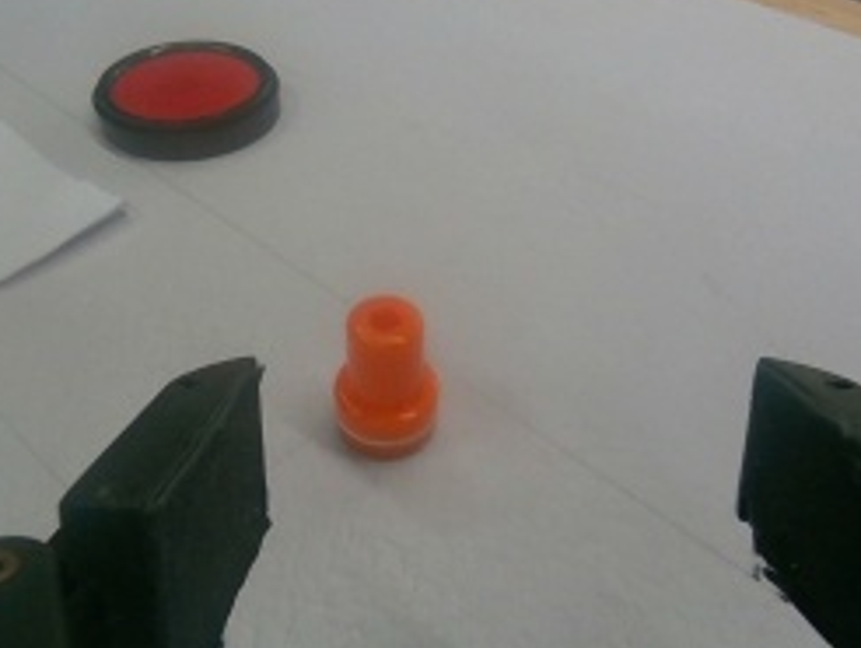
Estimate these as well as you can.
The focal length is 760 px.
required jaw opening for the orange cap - 2.4 centimetres
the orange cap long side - 3.9 centimetres
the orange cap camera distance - 17.4 centimetres
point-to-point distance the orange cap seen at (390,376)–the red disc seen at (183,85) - 18.1 centimetres
